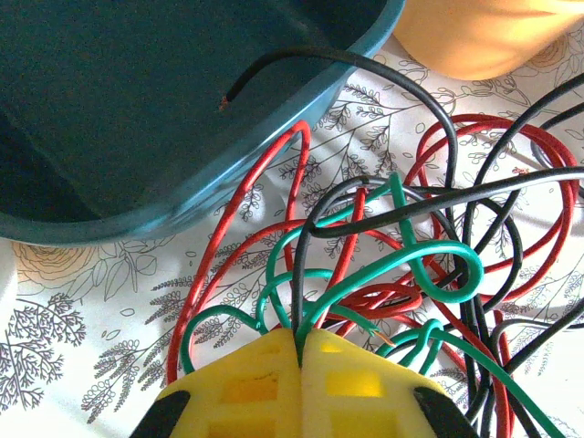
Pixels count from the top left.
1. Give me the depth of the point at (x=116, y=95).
16.4 cm.
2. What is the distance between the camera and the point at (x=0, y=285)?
13.3 cm.
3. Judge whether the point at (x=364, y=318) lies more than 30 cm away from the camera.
No.
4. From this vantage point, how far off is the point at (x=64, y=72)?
16.4 cm.
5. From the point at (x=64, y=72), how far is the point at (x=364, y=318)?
17.3 cm.
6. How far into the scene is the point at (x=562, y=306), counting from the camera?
16.1 cm.
